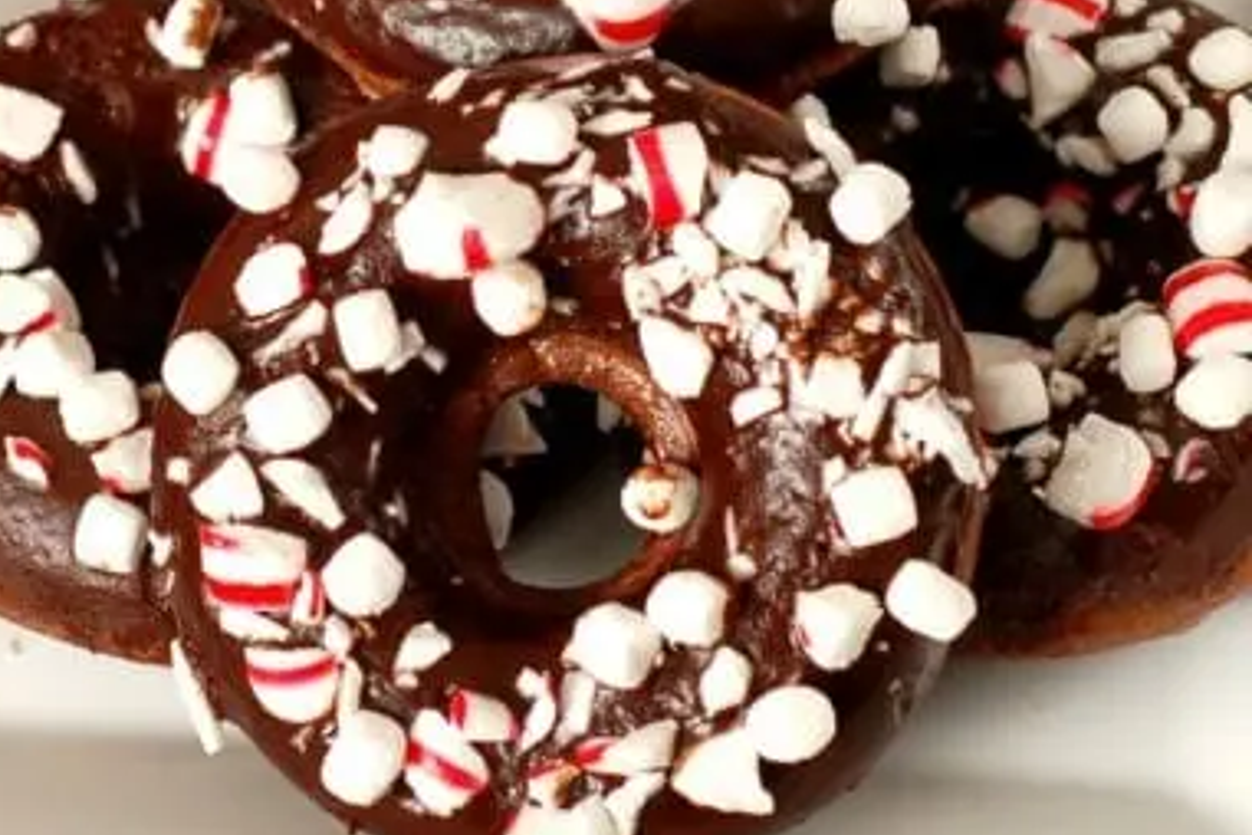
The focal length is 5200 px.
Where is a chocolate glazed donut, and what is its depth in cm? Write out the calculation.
Pixel: (721, 488)
Edge pixels: (182, 639), (951, 310)
Size in pixels = sqrt((951 - 182)^2 + (639 - 310)^2) = 836 px
Real size ≈ 8.5 cm
Distance = focal length * real size / size in pixels = 5200 * 8.5 / 836 = 52.9 cm
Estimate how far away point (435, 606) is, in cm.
53.6
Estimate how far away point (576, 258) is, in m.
0.539
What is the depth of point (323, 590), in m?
0.530
